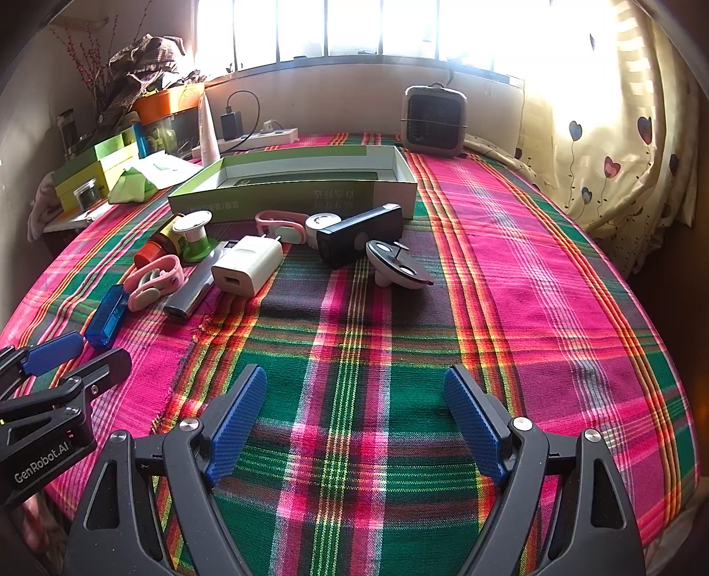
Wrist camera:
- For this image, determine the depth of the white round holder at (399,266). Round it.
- about 15 centimetres
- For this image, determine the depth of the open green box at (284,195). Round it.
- about 22 centimetres
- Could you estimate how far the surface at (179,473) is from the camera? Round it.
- about 5 centimetres
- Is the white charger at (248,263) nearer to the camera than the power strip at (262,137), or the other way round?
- the white charger
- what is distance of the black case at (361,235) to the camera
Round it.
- about 18 centimetres
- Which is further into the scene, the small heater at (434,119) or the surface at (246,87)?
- the surface at (246,87)
